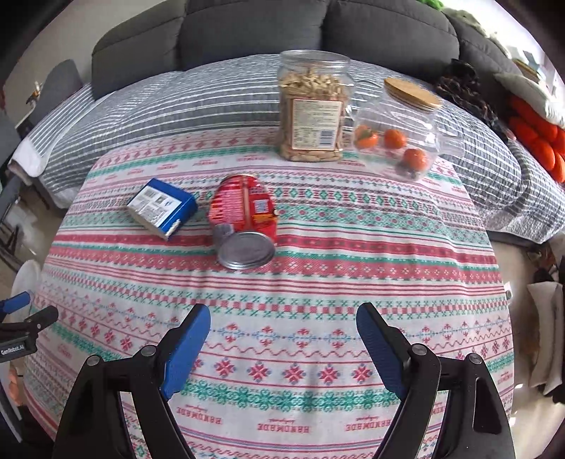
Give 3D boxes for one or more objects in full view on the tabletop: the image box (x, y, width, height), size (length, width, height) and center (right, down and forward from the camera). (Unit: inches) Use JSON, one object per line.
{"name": "red tin can", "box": [208, 174, 69, 96], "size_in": [3.1, 2.4, 1.9], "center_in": [-1.4, -0.3, 8.0]}

